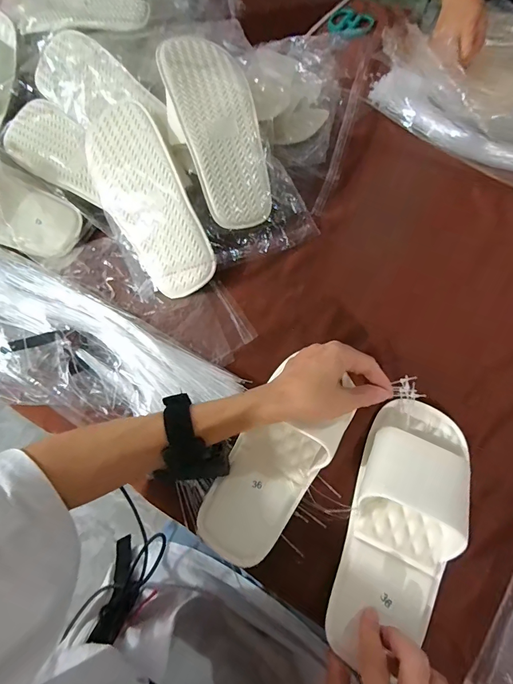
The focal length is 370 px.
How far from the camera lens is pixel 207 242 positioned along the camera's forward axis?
47.0cm

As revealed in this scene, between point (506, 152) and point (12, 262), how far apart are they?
2.441ft

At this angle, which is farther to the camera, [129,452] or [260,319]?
[260,319]

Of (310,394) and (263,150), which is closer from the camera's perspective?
(310,394)

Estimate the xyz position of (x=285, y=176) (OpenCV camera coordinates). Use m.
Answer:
(0.041, -0.229, 0.505)

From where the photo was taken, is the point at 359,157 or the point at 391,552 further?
the point at 359,157

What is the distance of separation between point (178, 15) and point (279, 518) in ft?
2.624

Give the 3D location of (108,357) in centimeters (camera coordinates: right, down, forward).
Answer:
(-17.0, 1.8, 42.0)

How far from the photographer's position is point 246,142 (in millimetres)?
489

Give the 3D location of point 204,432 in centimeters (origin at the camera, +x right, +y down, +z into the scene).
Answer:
(-4.2, 7.4, 29.9)

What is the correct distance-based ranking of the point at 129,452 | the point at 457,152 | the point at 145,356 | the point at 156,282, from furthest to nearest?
the point at 457,152 > the point at 156,282 > the point at 145,356 > the point at 129,452

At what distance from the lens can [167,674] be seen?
372 millimetres

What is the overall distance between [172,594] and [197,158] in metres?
0.569

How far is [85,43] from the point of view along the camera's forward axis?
1.663 feet

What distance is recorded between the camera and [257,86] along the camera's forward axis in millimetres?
508

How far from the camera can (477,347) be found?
433 mm

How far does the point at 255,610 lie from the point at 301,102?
744 mm

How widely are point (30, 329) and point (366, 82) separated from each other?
651 millimetres

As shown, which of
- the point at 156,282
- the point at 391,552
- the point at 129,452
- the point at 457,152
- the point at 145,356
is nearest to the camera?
the point at 129,452

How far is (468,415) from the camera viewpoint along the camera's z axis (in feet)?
1.295

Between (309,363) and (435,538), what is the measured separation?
0.654 ft

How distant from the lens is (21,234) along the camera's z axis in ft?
1.674

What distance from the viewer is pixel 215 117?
1.595 ft
